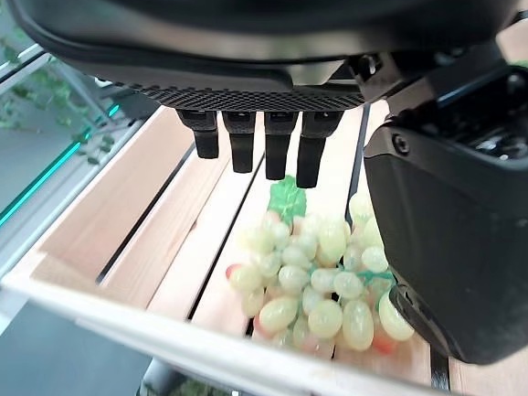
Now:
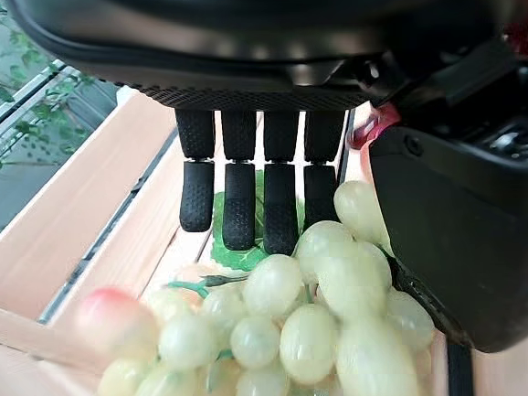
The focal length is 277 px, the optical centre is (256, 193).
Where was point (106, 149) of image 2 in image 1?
[183, 149]
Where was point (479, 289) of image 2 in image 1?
on the gripper
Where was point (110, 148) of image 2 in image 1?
[185, 149]
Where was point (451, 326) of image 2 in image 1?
on the gripper
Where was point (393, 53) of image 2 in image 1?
on the gripper
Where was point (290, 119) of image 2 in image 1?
on the gripper
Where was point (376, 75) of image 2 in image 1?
on the gripper
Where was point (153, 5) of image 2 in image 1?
on the gripper
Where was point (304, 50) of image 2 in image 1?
on the gripper
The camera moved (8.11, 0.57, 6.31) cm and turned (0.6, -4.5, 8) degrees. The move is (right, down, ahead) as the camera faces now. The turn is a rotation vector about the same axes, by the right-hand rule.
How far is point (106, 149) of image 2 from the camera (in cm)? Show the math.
Same point in image 1: (183, 149)
Lens distortion: small
Corrected for the turn = (183, 149) rotated by (-0.6, 4.5, -8) degrees = (201, 162)
Shift in x = 201 - 106 = 95 px
Pixels from centre = 201 - 256 = -55 px
Depth = (focal length · move right - pixels from centre · move ahead) / shift = (277 · 8.11 - (-55) · 6.31) / 95 = (2246.47 - (-347.05)) / 95 = 2593.52 / 95 = 27.3 cm
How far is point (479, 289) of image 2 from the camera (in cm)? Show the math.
Same point in image 1: it moves with the camera, so can't triangulate
Estimated depth ≈ 6.2 cm
